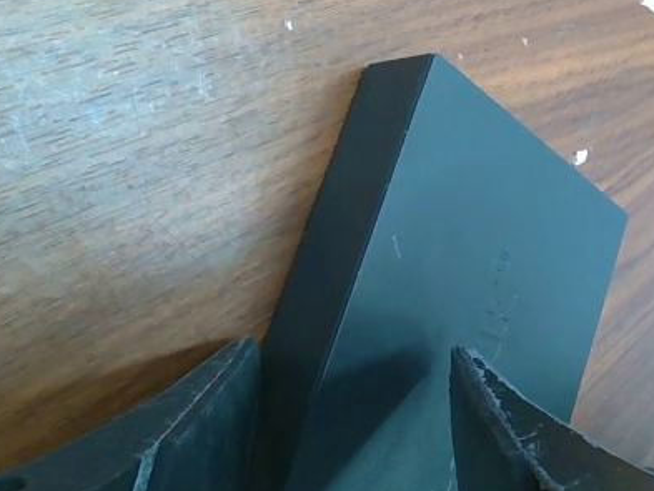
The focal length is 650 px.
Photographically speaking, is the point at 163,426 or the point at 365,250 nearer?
the point at 163,426

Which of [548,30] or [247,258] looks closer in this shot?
[247,258]

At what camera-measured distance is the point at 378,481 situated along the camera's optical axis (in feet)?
0.478

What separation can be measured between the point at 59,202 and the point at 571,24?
0.175 m

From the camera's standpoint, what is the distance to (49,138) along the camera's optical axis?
0.414ft

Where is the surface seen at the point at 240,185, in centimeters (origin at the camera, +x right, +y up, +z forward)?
(-1.9, 1.4, 15.0)

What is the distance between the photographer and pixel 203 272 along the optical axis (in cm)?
14.7

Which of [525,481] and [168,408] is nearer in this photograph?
[525,481]

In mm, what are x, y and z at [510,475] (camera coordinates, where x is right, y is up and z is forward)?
(22, -28, 77)

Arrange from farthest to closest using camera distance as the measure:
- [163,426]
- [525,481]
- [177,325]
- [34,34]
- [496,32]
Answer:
[496,32]
[177,325]
[34,34]
[163,426]
[525,481]

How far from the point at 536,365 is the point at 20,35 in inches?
5.66

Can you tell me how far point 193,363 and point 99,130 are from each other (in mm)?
53

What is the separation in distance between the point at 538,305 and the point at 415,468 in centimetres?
5.6

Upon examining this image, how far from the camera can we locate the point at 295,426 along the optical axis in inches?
5.28

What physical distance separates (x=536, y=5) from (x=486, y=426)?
15.9 centimetres

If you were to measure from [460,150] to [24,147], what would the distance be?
0.091 m

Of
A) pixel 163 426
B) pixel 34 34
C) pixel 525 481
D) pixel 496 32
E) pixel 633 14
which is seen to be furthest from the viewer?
pixel 633 14

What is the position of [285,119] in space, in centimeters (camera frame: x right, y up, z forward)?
(-1.0, 3.0, 15.5)

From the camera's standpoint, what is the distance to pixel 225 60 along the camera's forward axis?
14.5 centimetres

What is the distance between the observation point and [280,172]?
0.156 m

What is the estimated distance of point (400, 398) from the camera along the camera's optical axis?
147 mm

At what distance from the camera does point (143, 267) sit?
0.456 feet

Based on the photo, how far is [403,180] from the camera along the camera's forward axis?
0.465ft
